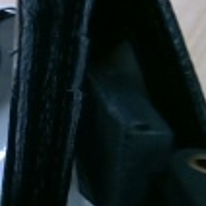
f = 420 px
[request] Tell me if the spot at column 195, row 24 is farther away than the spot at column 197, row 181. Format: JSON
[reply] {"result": true}
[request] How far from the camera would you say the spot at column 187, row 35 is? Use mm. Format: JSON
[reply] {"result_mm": 336}
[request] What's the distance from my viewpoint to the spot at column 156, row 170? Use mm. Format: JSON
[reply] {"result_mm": 79}
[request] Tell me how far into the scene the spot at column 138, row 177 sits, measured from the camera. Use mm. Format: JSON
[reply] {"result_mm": 79}
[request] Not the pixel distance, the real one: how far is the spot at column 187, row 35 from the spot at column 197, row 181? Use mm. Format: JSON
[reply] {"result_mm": 274}
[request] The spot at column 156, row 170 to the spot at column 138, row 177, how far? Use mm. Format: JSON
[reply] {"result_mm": 3}
